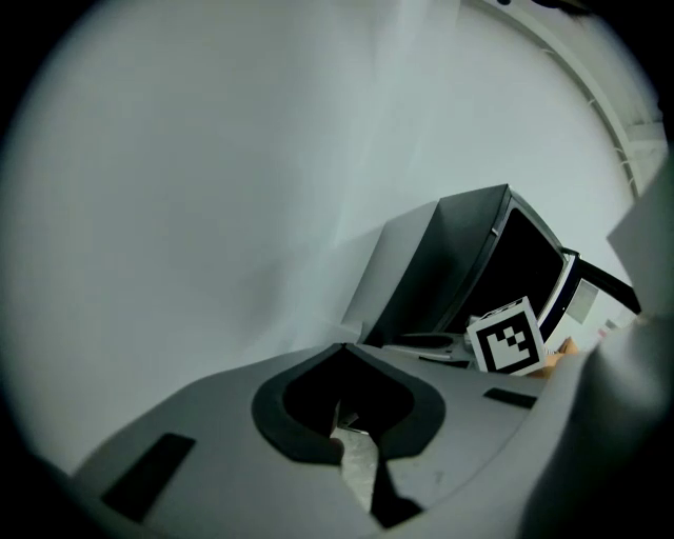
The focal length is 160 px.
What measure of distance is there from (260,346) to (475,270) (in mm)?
483

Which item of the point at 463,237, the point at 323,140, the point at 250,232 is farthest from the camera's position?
the point at 463,237

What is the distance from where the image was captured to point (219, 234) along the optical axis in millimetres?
116

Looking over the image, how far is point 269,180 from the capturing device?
0.147 metres

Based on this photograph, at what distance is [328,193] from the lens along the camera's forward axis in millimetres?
336

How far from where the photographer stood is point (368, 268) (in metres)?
0.673

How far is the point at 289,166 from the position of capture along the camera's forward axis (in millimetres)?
167

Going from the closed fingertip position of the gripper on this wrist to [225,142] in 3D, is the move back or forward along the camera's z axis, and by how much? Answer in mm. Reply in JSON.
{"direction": "back", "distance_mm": 29}

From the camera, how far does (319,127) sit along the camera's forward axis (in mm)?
180

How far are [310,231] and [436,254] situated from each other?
38.4cm

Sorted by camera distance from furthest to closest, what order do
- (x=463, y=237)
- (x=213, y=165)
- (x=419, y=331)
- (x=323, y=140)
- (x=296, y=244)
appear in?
(x=419, y=331) → (x=463, y=237) → (x=296, y=244) → (x=323, y=140) → (x=213, y=165)

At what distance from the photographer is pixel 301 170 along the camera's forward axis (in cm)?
19.6

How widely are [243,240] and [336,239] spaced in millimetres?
450

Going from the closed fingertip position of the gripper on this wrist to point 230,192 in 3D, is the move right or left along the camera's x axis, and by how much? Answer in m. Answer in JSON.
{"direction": "left", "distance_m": 0.100}

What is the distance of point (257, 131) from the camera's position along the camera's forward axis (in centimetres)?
9.9

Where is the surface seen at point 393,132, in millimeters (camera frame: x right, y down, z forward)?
(185, -486, 453)

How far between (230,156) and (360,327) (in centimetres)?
74.9

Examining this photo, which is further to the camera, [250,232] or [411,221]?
[411,221]

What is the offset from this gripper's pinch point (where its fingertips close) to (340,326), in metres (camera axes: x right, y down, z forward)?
(-0.012, 0.212, 0.572)

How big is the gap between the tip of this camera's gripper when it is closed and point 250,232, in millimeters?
147

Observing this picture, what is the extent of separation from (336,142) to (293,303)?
1.269ft

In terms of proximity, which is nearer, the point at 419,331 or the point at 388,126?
the point at 419,331

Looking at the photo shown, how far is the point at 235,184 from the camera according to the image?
109mm

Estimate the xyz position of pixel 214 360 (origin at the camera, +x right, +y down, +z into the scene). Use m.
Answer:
(-0.161, 0.118, 0.153)

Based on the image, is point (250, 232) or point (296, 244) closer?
point (250, 232)

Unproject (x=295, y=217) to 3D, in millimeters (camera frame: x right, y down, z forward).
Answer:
(-74, -80, 241)

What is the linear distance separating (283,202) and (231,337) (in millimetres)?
196
